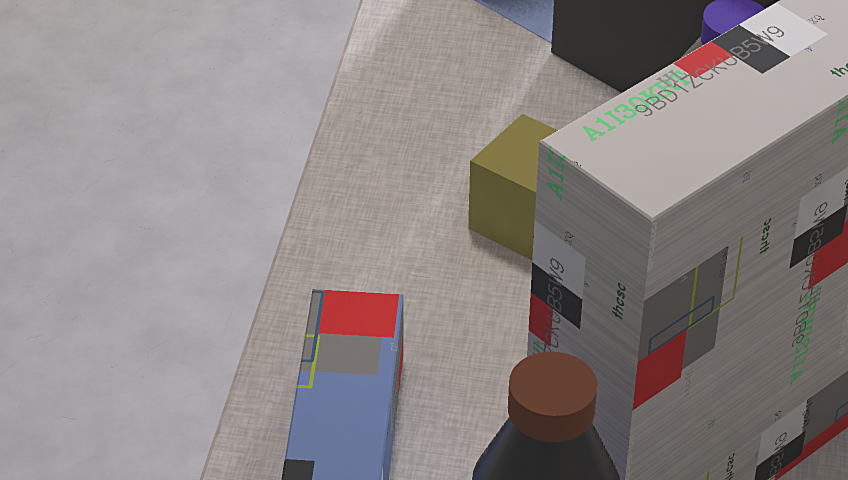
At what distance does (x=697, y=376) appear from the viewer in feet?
2.75

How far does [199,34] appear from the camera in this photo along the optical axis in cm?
252.6

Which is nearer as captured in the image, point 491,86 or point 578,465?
point 578,465

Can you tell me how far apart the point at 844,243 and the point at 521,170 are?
20.2 centimetres

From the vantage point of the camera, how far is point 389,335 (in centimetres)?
95.2

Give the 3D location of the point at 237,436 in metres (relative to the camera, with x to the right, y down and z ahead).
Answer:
(-0.081, 0.085, 0.961)

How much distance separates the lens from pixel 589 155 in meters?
0.78

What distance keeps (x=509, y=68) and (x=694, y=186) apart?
0.39m

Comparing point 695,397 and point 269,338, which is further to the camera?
point 269,338

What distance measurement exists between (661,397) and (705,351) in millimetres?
25

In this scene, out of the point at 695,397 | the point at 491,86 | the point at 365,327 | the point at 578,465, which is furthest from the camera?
the point at 491,86

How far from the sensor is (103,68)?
8.134ft

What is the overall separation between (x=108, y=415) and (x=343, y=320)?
1.17m

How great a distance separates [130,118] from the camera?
2.42 metres

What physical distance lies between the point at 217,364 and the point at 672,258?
4.598ft

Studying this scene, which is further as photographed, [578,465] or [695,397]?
[695,397]

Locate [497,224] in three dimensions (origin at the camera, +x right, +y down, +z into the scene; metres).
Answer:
(0.035, -0.007, 1.044)

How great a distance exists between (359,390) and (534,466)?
182 mm

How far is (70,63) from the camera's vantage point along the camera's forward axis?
248.5 cm

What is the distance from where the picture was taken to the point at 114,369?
2138 millimetres

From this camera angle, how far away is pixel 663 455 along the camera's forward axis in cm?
85.6

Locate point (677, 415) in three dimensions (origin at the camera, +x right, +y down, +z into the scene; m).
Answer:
(0.097, 0.067, 0.846)

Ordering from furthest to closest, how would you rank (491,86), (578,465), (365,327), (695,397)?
(491,86) > (365,327) > (695,397) > (578,465)
